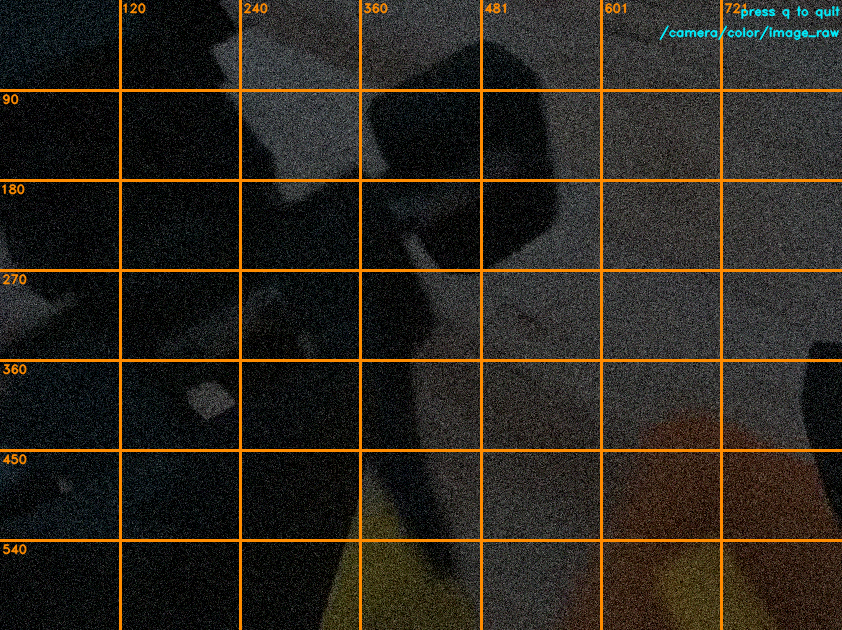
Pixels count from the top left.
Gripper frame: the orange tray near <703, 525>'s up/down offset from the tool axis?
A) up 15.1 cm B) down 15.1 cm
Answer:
B
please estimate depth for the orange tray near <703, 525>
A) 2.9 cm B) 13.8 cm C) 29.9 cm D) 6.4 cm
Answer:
C
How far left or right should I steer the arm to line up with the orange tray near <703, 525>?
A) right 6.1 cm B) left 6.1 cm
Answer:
A
